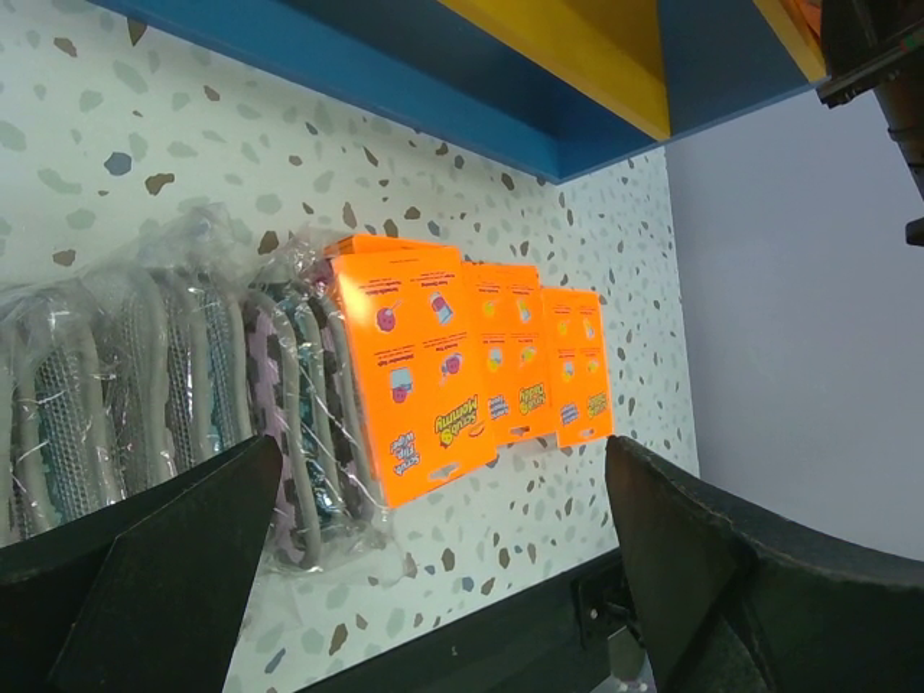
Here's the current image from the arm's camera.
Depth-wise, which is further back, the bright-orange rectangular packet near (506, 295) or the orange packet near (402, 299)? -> The bright-orange rectangular packet.
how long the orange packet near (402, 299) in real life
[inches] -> 5.9 in.
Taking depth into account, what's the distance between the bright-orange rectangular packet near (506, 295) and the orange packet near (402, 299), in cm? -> 16.0 cm.
